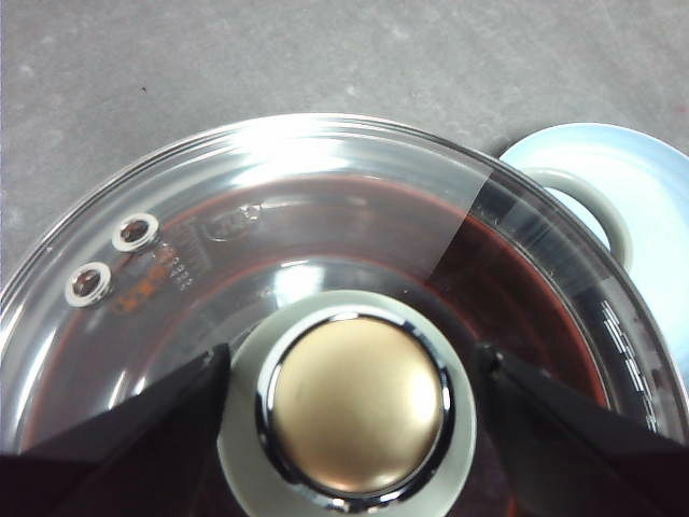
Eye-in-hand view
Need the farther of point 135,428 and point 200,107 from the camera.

point 200,107

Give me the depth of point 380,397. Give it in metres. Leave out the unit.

0.113

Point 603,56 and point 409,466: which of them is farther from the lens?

point 603,56

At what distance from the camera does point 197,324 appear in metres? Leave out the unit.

0.197

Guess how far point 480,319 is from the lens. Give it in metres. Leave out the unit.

0.199

